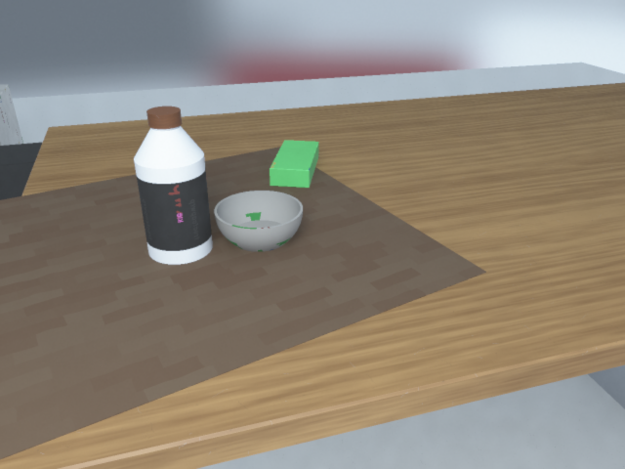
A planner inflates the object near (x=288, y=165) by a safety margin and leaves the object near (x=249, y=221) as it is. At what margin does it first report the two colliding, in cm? 9
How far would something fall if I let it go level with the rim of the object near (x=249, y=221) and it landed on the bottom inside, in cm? 3
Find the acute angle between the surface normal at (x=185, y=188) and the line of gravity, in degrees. 90
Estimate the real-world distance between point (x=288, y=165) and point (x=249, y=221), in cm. 13
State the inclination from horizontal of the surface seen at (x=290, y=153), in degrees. 0
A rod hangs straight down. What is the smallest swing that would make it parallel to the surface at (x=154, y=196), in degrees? 0
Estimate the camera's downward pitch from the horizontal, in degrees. 28
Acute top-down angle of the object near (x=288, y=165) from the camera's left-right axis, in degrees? 83
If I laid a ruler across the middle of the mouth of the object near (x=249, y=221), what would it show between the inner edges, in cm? 9
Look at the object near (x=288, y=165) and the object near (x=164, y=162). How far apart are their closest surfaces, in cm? 15
